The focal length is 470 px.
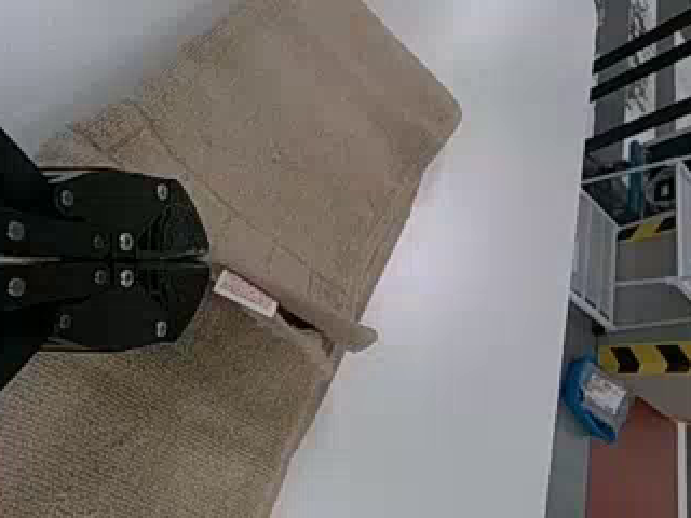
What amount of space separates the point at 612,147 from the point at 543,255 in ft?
8.089

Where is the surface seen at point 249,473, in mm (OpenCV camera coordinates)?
(-49, 110, 241)

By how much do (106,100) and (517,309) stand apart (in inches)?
14.04

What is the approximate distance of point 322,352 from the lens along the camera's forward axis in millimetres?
270

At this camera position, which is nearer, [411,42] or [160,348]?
[160,348]

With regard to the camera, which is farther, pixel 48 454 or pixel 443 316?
pixel 443 316

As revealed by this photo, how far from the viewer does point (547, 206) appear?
1.604 ft

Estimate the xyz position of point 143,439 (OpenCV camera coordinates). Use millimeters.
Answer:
(-93, 83, 219)

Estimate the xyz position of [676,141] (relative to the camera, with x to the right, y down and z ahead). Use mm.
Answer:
(1684, -598, 2288)

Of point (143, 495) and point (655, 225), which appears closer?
point (143, 495)

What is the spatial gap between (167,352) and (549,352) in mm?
350

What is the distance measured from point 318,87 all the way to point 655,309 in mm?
2115

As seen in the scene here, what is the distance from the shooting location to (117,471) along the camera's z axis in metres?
0.211

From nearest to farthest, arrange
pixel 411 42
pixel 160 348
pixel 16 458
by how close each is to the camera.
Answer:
pixel 16 458
pixel 160 348
pixel 411 42

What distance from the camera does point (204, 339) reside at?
240 mm

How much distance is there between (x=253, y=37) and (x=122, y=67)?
7.8cm

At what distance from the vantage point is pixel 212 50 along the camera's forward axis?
0.272 metres

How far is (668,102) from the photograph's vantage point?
3.310 meters

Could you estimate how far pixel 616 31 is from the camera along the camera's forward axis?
2955mm

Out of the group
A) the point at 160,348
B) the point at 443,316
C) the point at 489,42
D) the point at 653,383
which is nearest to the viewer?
the point at 160,348

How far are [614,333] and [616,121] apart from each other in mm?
1327

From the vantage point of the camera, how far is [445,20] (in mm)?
454

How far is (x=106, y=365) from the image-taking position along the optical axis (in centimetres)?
21.5
